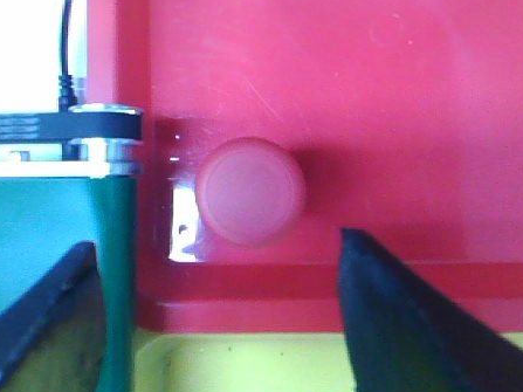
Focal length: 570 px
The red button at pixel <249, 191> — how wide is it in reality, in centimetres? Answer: 3.6 centimetres
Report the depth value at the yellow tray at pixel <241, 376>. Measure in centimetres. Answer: 26.3 centimetres
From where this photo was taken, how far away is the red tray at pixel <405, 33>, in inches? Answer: 10.7 inches
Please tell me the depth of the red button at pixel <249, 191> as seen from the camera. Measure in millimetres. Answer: 194 millimetres
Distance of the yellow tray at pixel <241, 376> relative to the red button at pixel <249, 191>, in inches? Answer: 4.5 inches
